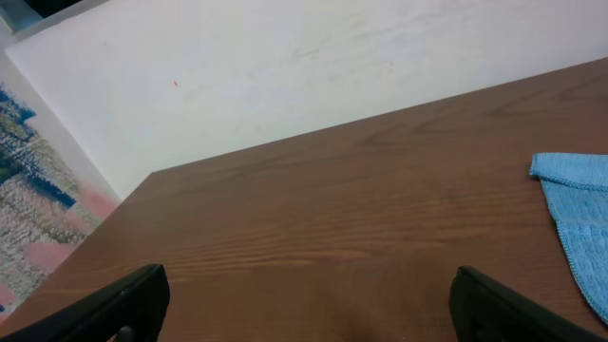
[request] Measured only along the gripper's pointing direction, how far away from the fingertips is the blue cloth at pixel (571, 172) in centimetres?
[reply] 21.0 cm
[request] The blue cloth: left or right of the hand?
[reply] Right
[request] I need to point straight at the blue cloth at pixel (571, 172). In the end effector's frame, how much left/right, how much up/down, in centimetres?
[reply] Right by 27.1 cm, down by 6.6 cm
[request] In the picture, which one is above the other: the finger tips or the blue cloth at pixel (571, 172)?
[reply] The blue cloth at pixel (571, 172)
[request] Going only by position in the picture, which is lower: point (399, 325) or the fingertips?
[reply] Point (399, 325)
